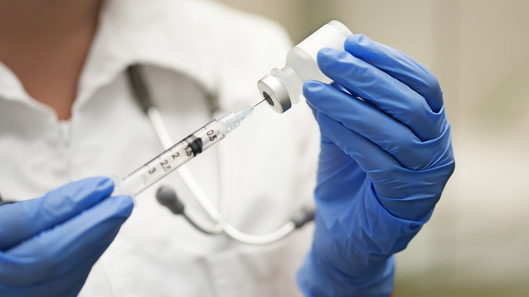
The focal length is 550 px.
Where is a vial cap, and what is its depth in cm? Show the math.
Location: (274, 93)
Opposite edges: (262, 77), (287, 110)
Span in the image = √((287 - 262)² + (110 - 77)²) = 41 px
Real span ≈ 1.9 cm
Distance from the camera = focal length × real span / span in the image = 550 × 1.9 / 41 = 25.5 cm
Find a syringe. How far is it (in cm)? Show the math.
Location: (182, 152)
Opposite edges: (121, 190), (253, 107)
Span in the image = √((253 - 121)² + (190 - 107)²) = 156 px
Real span ≈ 8.2 cm
Distance from the camera = focal length × real span / span in the image = 550 × 8.2 / 156 = 28.9 cm
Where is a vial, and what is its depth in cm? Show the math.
Location: (301, 67)
Opposite edges: (268, 103), (342, 24)
Span in the image = √((342 - 268)² + (103 - 24)²) = 108 px
Real span ≈ 5.2 cm
Distance from the camera = focal length × real span / span in the image = 550 × 5.2 / 108 = 26.5 cm
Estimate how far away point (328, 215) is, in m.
0.32
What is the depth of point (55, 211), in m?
0.26
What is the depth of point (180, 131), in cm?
36.0
